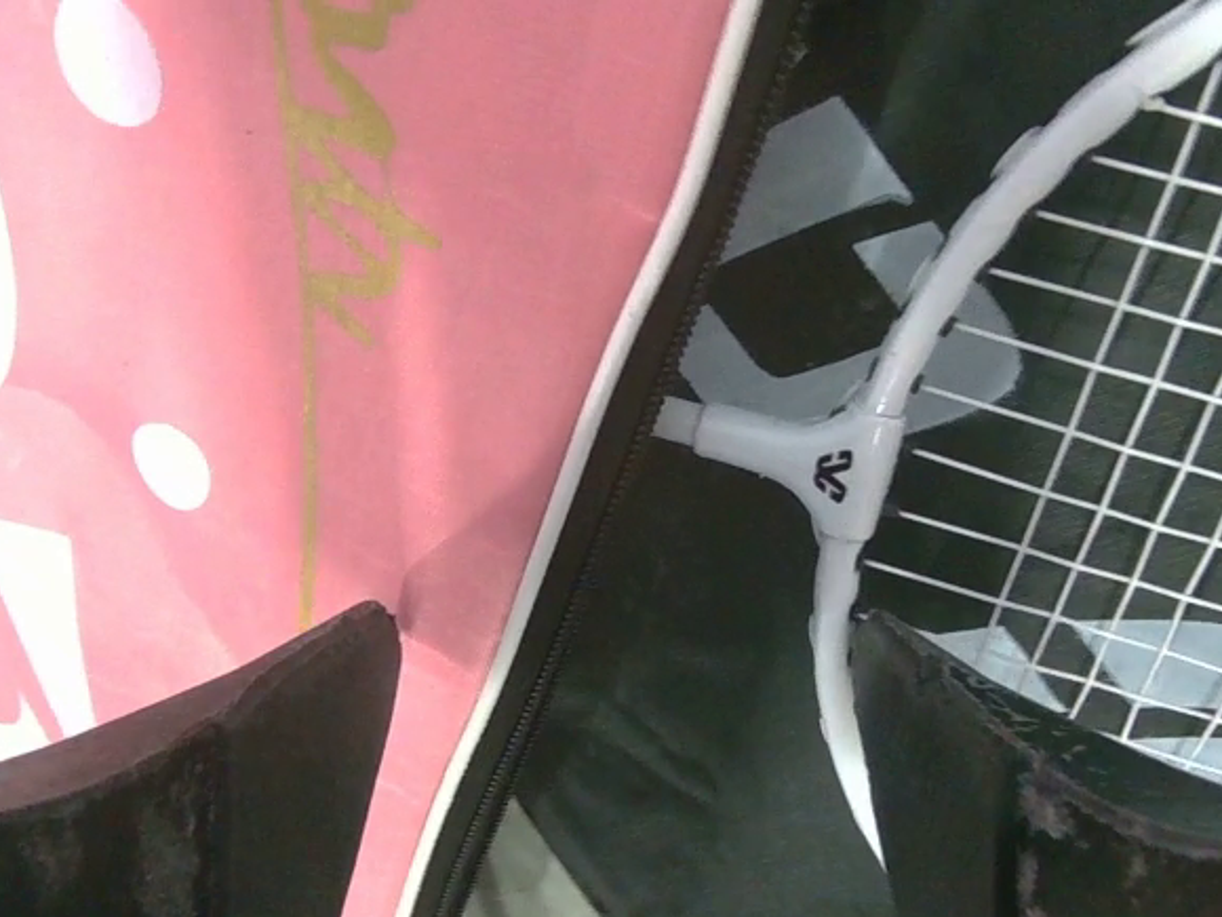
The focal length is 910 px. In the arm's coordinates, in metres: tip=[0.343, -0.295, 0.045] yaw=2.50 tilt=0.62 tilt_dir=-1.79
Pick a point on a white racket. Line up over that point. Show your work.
White racket: at (833, 475)
Spot straight below the gripper: (666, 562)
Gap right in the image ≈ 0.031 m
Gap up in the image ≈ 0.024 m
Image right, in the arm's axes = (cos(yaw), sin(yaw)) = (cos(2.50), sin(2.50)) = (-0.801, 0.598)
Image up, in the arm's axes = (-sin(yaw), cos(yaw)) = (-0.598, -0.801)
Move = gap right × image right + gap up × image up = 0.031 × (-0.801, 0.598) + 0.024 × (-0.598, -0.801) = (-0.039, -0.001) m
Target = tip + move = (0.343, -0.295) + (-0.039, -0.001) = (0.304, -0.296) m
Length of the move = √((-0.039)² + (-0.001)²) = 0.039 m
Lined up to begin with (within 0.02 m)? 0.039 ≥ 0.02, so no
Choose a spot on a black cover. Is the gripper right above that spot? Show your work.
Black cover: at (696, 633)
Spot straight below the gripper: (666, 562)
Gap right in the image ≈ 0.006 m
Gap up in the image ≈ -0.014 m
Image right, in the arm's axes = (cos(yaw), sin(yaw)) = (cos(2.50), sin(2.50)) = (-0.801, 0.598)
Image up, in the arm's axes = (-sin(yaw), cos(yaw)) = (-0.598, -0.801)
Move = gap right × image right + gap up × image up = 0.006 × (-0.801, 0.598) + (-0.014) × (-0.598, -0.801) = (0.004, 0.015) m
Target = tip + move = (0.343, -0.295) + (0.004, 0.015) = (0.347, -0.280) m
Length of the move = √(0.004² + 0.015²) = 0.016 m
Lined up (within 0.02 m)? 0.016 < 0.02, so yes
